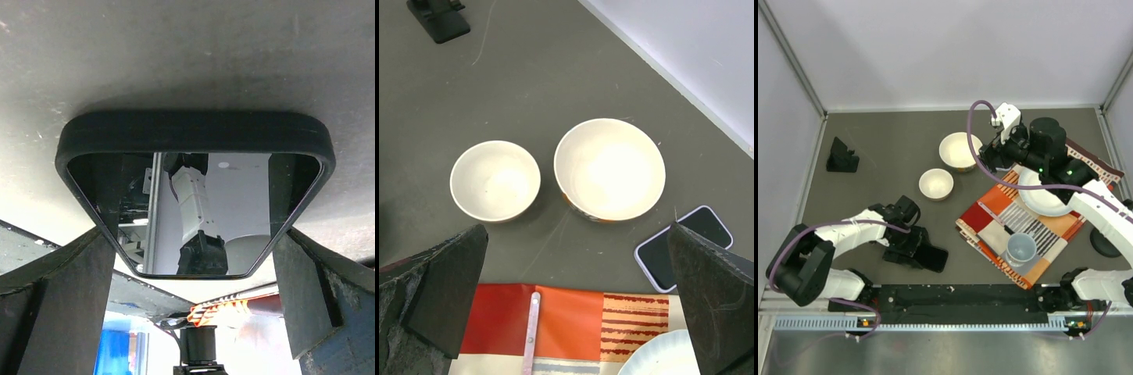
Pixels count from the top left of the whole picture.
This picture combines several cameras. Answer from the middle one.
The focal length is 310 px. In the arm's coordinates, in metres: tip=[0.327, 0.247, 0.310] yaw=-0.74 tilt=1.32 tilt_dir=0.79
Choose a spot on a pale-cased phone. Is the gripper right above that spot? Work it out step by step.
Pale-cased phone: at (658, 258)
Spot straight below the gripper: (544, 296)
Error right in the picture ~ 0.160 m
Error up in the picture ~ 0.054 m
Picture right, in the arm's axes = (cos(yaw), sin(yaw)) = (cos(-0.74), sin(-0.74)) = (0.738, -0.674)
Picture up, in the arm's axes = (-sin(yaw), cos(yaw)) = (0.674, 0.738)
Move = error right * picture right + error up * picture up = 0.160 * (0.738, -0.674) + 0.054 * (0.674, 0.738) = (0.154, -0.068) m
Target = tip + move = (0.327, 0.247) + (0.154, -0.068) = (0.481, 0.179) m
Length of the move = sqrt(0.154**2 + (-0.068)**2) = 0.168 m
Lined up (within 0.02 m)? 0.168 >= 0.02, so no
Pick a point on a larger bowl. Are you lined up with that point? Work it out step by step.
Larger bowl: at (608, 167)
Spot straight below the gripper: (544, 296)
Error right in the picture ~ 0.087 m
Error up in the picture ~ 0.192 m
Picture right, in the arm's axes = (cos(yaw), sin(yaw)) = (cos(-0.74), sin(-0.74)) = (0.738, -0.674)
Picture up, in the arm's axes = (-sin(yaw), cos(yaw)) = (0.674, 0.738)
Move = error right * picture right + error up * picture up = 0.087 * (0.738, -0.674) + 0.192 * (0.674, 0.738) = (0.194, 0.083) m
Target = tip + move = (0.327, 0.247) + (0.194, 0.083) = (0.521, 0.330) m
Length of the move = sqrt(0.194**2 + 0.083**2) = 0.211 m
Lined up (within 0.02 m)? 0.211 >= 0.02, so no
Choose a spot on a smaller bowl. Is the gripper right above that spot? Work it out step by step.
Smaller bowl: at (495, 180)
Spot straight below the gripper: (544, 296)
Error right in the picture ~ -0.082 m
Error up in the picture ~ 0.158 m
Picture right, in the arm's axes = (cos(yaw), sin(yaw)) = (cos(-0.74), sin(-0.74)) = (0.738, -0.674)
Picture up, in the arm's axes = (-sin(yaw), cos(yaw)) = (0.674, 0.738)
Move = error right * picture right + error up * picture up = -0.082 * (0.738, -0.674) + 0.158 * (0.674, 0.738) = (0.046, 0.172) m
Target = tip + move = (0.327, 0.247) + (0.046, 0.172) = (0.373, 0.419) m
Length of the move = sqrt(0.046**2 + 0.172**2) = 0.178 m
Lined up (within 0.02 m)? 0.178 >= 0.02, so no
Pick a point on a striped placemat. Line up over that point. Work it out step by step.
Striped placemat: at (570, 313)
Spot straight below the gripper: (544, 296)
Error right in the picture ~ 0.034 m
Error up in the picture ~ -0.021 m
Picture right, in the arm's axes = (cos(yaw), sin(yaw)) = (cos(-0.74), sin(-0.74)) = (0.738, -0.674)
Picture up, in the arm's axes = (-sin(yaw), cos(yaw)) = (0.674, 0.738)
Move = error right * picture right + error up * picture up = 0.034 * (0.738, -0.674) + (-0.021) * (0.674, 0.738) = (0.011, -0.038) m
Target = tip + move = (0.327, 0.247) + (0.011, -0.038) = (0.338, 0.209) m
Length of the move = sqrt(0.011**2 + (-0.038)**2) = 0.040 m
Lined up to begin with (within 0.02 m)? 0.040 >= 0.02, so no
